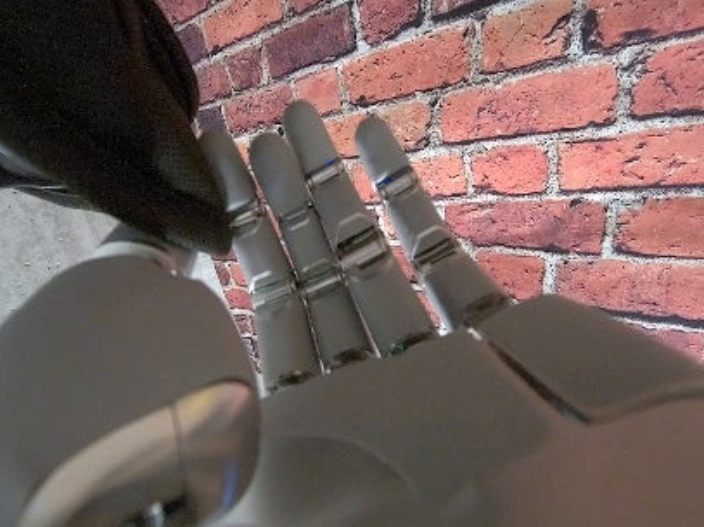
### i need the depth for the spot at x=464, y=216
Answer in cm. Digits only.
57.1

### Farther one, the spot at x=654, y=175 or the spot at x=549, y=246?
spot at x=549, y=246

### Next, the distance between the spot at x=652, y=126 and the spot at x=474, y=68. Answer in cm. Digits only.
18.7

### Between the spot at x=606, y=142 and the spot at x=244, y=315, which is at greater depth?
spot at x=244, y=315

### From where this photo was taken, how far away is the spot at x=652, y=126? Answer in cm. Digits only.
43.3

